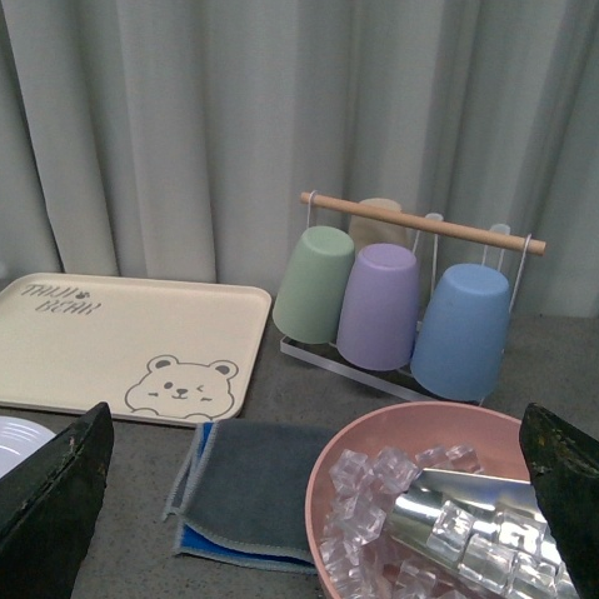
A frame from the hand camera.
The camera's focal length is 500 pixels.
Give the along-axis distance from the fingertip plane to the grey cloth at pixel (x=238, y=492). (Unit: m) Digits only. 0.201
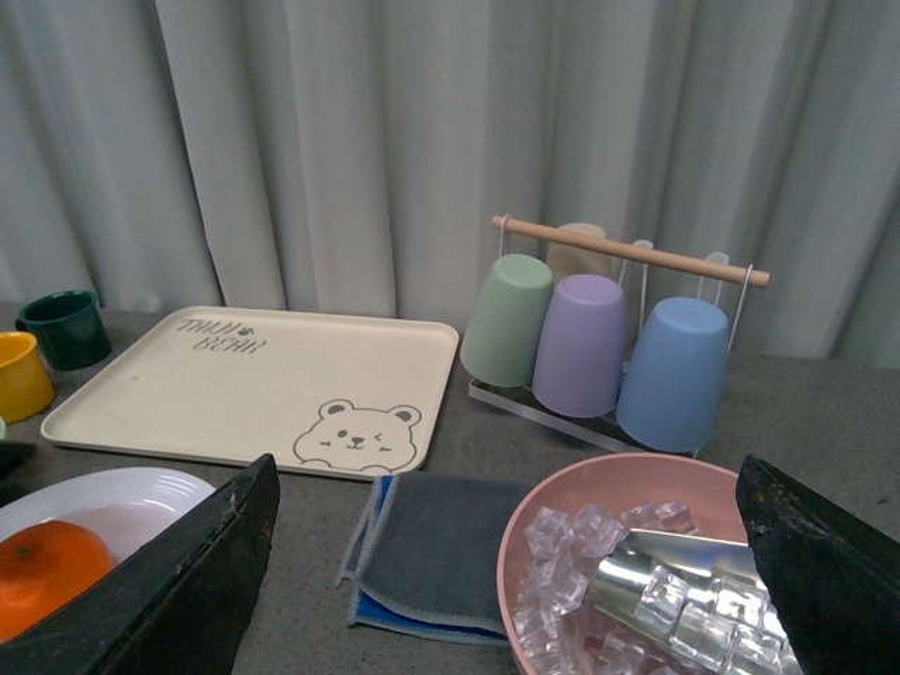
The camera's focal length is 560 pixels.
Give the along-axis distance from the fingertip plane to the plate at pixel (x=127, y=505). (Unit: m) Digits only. 0.243
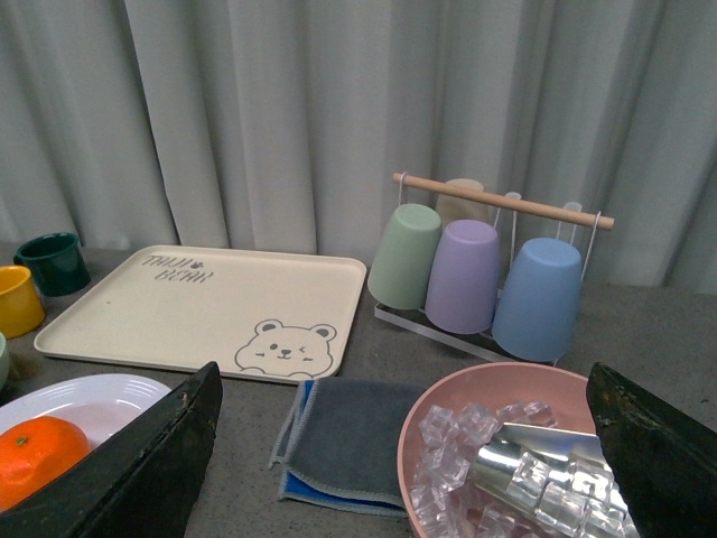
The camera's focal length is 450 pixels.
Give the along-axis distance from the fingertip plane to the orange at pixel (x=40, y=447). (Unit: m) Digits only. 0.160
